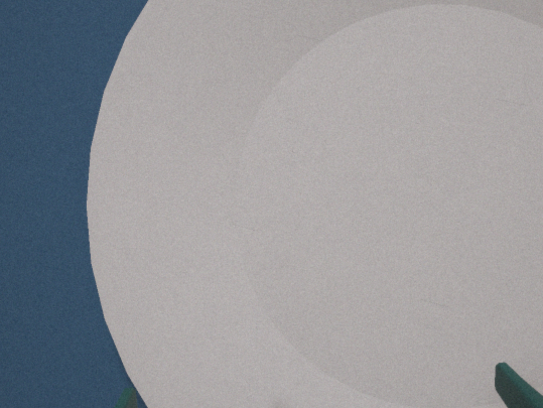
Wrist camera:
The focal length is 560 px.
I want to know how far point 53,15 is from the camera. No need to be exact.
It's about 23 cm away.
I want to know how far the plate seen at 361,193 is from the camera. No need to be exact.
It's about 20 cm away.
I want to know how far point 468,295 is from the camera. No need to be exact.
It's about 19 cm away.
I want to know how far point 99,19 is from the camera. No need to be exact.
It's about 23 cm away.
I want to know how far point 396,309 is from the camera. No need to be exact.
It's about 20 cm away.
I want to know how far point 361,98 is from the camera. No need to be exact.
It's about 20 cm away.
